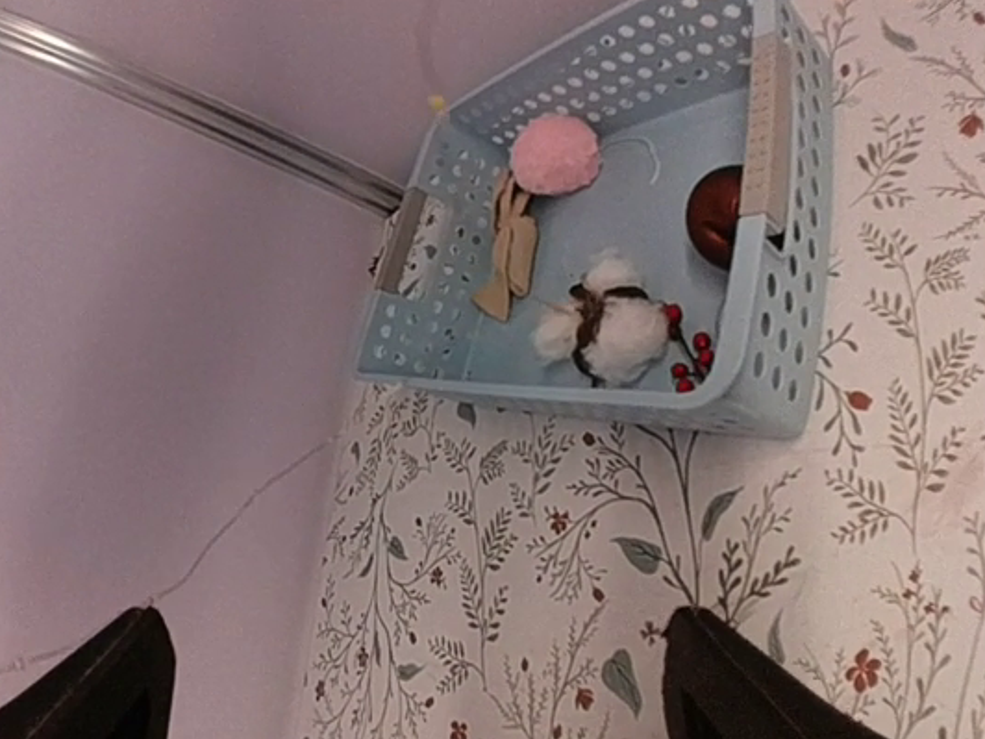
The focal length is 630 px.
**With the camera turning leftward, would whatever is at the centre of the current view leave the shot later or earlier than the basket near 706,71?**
later

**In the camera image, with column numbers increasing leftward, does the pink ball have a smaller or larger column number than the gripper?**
smaller

